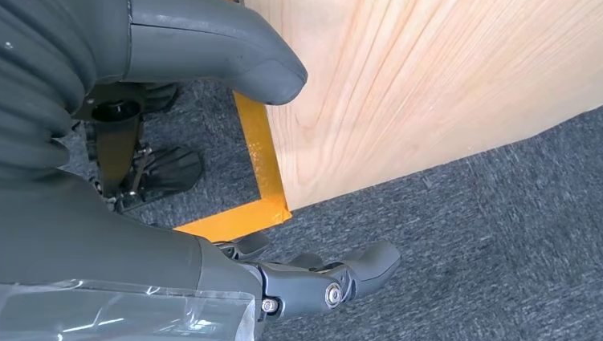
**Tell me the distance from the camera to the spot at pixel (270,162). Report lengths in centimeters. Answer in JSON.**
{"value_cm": 79.8}

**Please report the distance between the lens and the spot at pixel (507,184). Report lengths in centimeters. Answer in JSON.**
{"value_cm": 81.0}

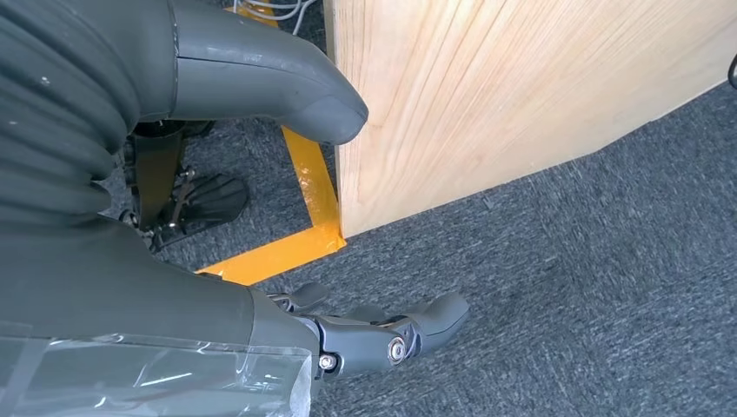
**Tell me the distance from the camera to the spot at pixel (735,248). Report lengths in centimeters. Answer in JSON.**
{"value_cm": 84.8}

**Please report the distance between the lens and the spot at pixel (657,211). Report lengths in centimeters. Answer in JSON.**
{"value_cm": 85.5}

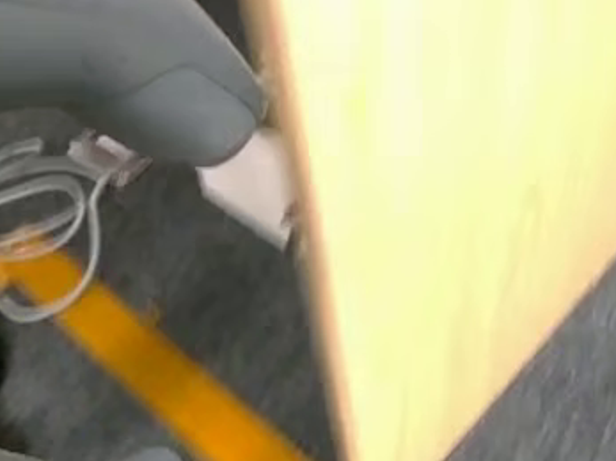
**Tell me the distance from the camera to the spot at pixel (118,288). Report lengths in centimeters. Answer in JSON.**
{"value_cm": 92.2}

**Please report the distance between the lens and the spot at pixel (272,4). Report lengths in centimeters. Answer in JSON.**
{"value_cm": 25.8}

